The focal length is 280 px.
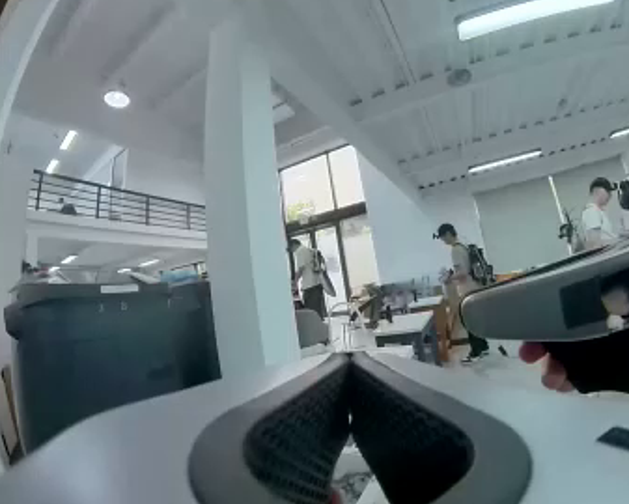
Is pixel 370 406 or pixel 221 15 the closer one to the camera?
pixel 370 406

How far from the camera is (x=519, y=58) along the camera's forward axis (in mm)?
1675

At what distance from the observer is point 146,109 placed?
4999 mm

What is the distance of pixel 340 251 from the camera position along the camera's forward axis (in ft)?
20.01

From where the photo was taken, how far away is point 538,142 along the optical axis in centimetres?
314.9

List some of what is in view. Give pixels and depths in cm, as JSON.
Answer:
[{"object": "pillar", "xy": [239, 198], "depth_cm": 100.1}]

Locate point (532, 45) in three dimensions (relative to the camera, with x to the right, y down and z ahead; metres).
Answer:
(1.861, -1.739, 1.599)

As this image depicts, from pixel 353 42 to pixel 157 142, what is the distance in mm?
5586

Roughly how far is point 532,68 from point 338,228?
476.1cm

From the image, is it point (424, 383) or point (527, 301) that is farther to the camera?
point (527, 301)

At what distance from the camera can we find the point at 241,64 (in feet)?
3.44

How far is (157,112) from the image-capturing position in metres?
5.22

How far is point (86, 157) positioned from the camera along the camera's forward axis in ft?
15.58

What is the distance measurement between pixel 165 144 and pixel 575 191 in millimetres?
8852

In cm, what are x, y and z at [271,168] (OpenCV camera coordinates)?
(-18.4, -34.5, 114.5)

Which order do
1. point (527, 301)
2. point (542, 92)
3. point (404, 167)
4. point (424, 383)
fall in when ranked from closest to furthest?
point (424, 383), point (527, 301), point (542, 92), point (404, 167)

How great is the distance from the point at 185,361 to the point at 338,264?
4941 millimetres

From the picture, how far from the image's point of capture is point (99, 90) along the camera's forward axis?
13.283ft
